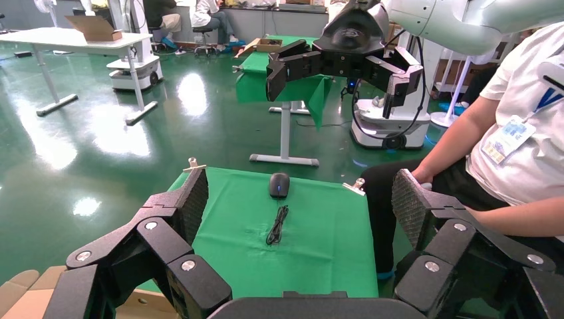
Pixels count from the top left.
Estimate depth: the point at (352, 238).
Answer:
29.2 inches
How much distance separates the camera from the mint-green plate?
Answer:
There isn't a mint-green plate in this view.
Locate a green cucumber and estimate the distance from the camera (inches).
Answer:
I can't spot any green cucumber.
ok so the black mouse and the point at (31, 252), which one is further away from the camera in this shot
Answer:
the point at (31, 252)
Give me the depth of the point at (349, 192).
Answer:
35.4 inches
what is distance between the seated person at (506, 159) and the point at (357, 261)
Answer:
15.9 inches
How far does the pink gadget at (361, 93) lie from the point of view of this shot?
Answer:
I can't tell, because I don't see any pink gadget.
